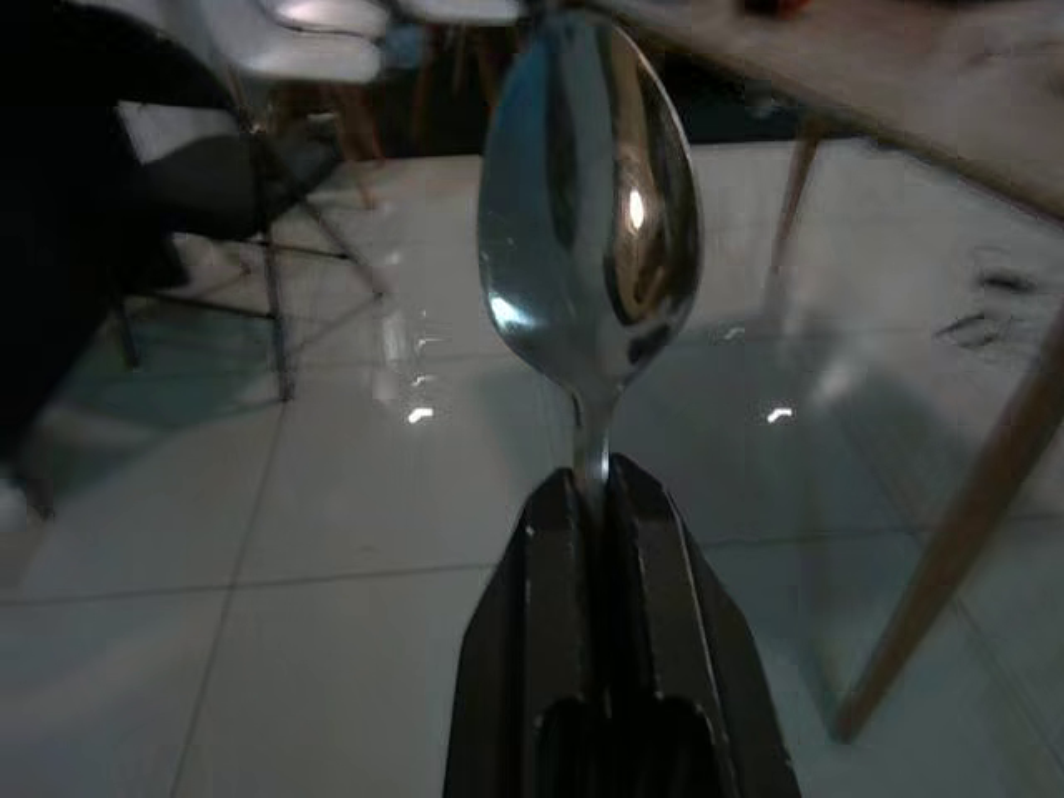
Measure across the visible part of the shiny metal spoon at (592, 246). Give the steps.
Actual span: about 3.7 cm
Edges: (477, 246), (702, 246)
Span in the image = 702 - 477 = 225 px
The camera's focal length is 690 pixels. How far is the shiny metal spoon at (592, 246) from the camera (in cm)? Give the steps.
Depth = focal length * actual span / span in the image = 690 * 3.7 / 225 = 11.3 cm
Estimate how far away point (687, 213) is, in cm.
11.0
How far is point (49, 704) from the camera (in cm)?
88.1
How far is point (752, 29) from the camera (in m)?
0.832
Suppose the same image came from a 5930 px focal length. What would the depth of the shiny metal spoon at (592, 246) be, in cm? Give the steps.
Depth = focal length * actual span / span in the image = 5930 * 3.7 / 225 = 97.5 cm
